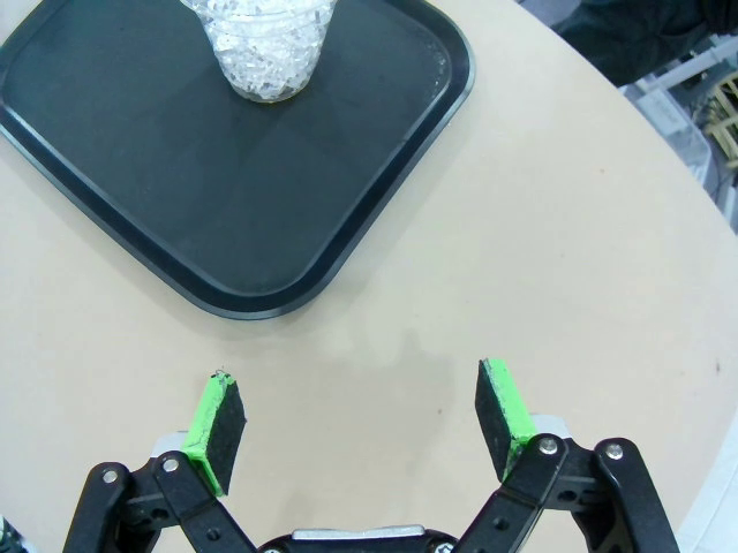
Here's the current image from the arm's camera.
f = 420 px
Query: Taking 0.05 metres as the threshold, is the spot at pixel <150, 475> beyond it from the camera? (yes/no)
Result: yes
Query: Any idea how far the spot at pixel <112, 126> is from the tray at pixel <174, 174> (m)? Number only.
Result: 0.070
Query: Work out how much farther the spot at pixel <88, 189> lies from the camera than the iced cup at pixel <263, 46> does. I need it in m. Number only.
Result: 0.043
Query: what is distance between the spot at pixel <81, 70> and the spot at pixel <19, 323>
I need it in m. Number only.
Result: 0.201
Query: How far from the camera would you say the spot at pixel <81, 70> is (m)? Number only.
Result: 0.244
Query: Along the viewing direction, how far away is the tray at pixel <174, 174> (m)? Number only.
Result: 0.242
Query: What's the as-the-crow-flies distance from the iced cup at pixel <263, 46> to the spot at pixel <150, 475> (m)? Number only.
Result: 0.198
